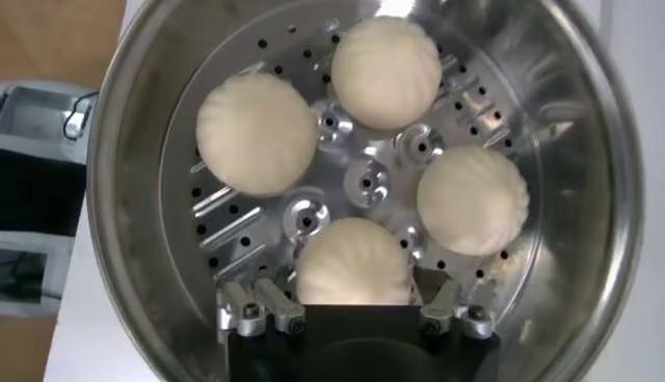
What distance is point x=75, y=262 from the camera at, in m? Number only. 0.35
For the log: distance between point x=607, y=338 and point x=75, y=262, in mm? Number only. 451
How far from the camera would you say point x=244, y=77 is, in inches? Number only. 8
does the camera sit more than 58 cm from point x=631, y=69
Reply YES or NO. NO
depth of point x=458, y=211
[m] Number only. 0.22
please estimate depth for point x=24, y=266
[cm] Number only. 80
